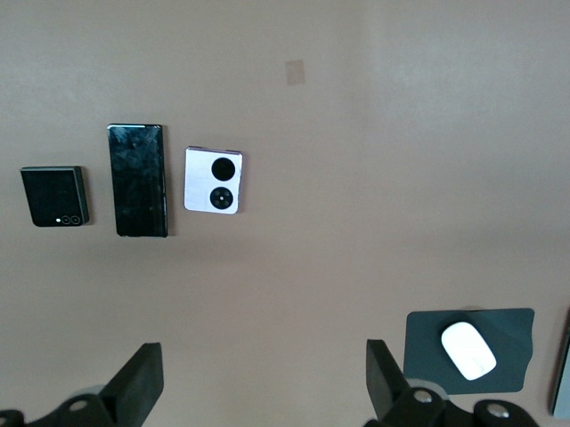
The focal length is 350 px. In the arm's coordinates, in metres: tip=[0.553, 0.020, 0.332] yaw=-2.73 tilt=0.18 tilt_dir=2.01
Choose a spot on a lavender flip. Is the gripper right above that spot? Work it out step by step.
Lavender flip: at (215, 181)
Spot straight below the gripper: (278, 197)
Offset right in the picture ≈ -0.086 m
Offset up in the picture ≈ 0.027 m
Picture right, in the arm's axes = (cos(yaw), sin(yaw)) = (cos(-2.73), sin(-2.73)) = (-0.916, -0.400)
Picture up, in the arm's axes = (-sin(yaw), cos(yaw)) = (0.400, -0.916)
Move = offset right * picture right + offset up * picture up = -0.086 * (-0.916, -0.400) + 0.027 * (0.400, -0.916) = (0.090, 0.010) m
Goal = tip + move = (0.553, 0.020) + (0.090, 0.010) = (0.643, 0.030) m
Distance to move = sqrt(0.090^2 + 0.010^2) = 0.091 m
Lined up (within 0.02 m)? 0.091 >= 0.02, so no
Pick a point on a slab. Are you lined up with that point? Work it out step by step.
Slab: at (138, 181)
Spot straight below the gripper: (278, 197)
Offset right in the picture ≈ -0.191 m
Offset up in the picture ≈ 0.030 m
Picture right, in the arm's axes = (cos(yaw), sin(yaw)) = (cos(-2.73), sin(-2.73)) = (-0.916, -0.400)
Picture up, in the arm's axes = (-sin(yaw), cos(yaw)) = (0.400, -0.916)
Move = offset right * picture right + offset up * picture up = -0.191 * (-0.916, -0.400) + 0.030 * (0.400, -0.916) = (0.187, 0.049) m
Goal = tip + move = (0.553, 0.020) + (0.187, 0.049) = (0.740, 0.069) m
Distance to move = sqrt(0.187^2 + 0.049^2) = 0.193 m
Lined up (within 0.02 m)? 0.193 >= 0.02, so no
